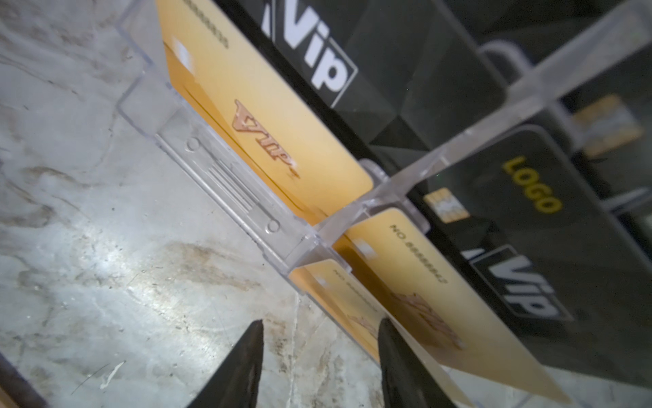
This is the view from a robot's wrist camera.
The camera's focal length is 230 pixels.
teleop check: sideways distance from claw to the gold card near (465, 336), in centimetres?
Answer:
Right: 5.4 centimetres.
